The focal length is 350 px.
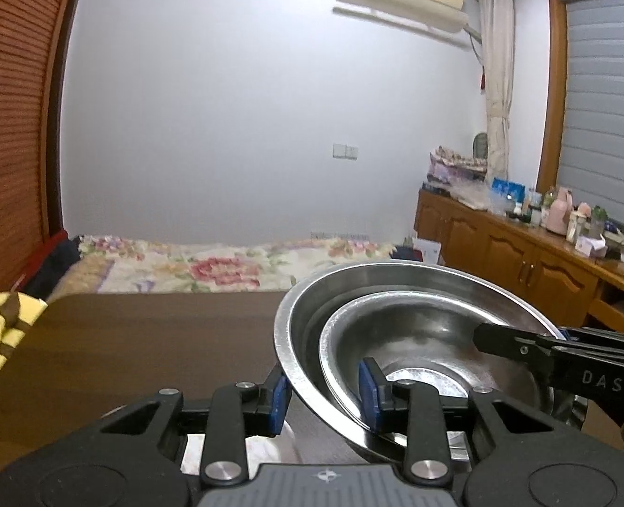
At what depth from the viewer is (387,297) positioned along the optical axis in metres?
0.216

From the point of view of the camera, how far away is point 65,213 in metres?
1.905

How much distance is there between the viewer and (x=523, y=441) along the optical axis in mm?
60

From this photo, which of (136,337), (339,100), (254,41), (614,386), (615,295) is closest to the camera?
(614,386)

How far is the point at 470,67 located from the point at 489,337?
8.710 ft

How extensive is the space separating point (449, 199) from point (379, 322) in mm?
2039

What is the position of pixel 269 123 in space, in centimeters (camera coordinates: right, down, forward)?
(-26.5, -80.3, 205.6)

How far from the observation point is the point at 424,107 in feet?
7.220

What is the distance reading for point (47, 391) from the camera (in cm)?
25.1

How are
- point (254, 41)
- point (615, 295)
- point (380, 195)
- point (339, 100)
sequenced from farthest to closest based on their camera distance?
point (380, 195) > point (339, 100) > point (254, 41) > point (615, 295)

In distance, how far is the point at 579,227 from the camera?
1.268 meters

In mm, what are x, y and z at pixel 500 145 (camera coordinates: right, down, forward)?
(1188, -728, 1946)

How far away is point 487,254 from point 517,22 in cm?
167.7

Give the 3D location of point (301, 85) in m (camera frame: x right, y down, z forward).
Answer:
(-0.073, -1.056, 2.012)

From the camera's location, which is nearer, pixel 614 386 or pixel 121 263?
pixel 614 386

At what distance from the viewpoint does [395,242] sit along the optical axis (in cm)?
248.6

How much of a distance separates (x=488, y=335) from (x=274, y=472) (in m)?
0.167

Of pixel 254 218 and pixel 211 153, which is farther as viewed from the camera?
pixel 254 218

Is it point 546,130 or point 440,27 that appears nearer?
point 546,130

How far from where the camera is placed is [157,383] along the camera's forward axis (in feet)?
0.971

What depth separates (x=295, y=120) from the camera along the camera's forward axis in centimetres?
208.1

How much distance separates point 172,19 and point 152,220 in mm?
1309

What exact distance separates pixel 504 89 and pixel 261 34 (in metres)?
1.563
